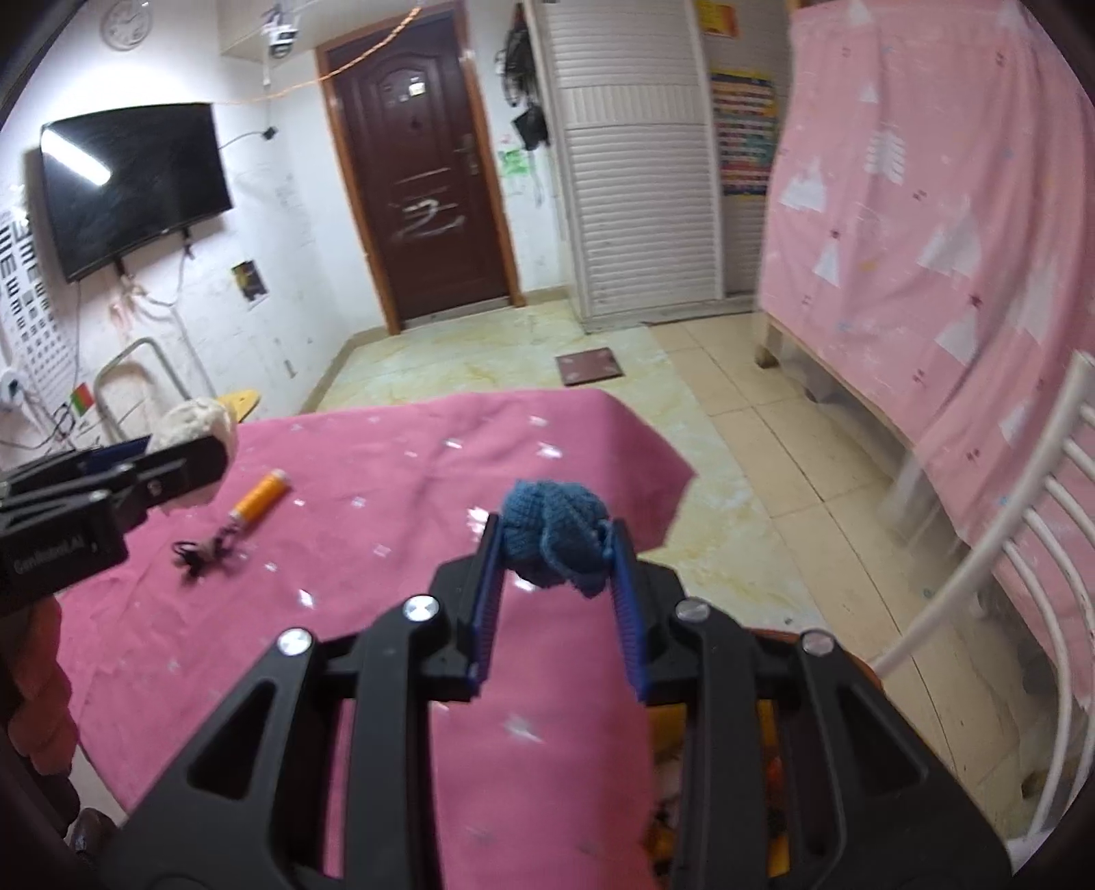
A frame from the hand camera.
Which side of the frame, left or right, would you cut away to lose the orange tube @ [267, 492] while keeping the blue yarn ball @ [556, 530]?
left

Is it false or true that the blue yarn ball @ [556, 530] lies on the side of the orange tube @ [267, 492] opposite the left?
true

Dragging both straight at the camera, does the blue yarn ball @ [556, 530] reach it before the orange tube @ [267, 492]?
yes

With one ping from a sonar on the camera, would it pick up the echo off the orange tube @ [267, 492] after the one off the blue yarn ball @ [556, 530]?
yes

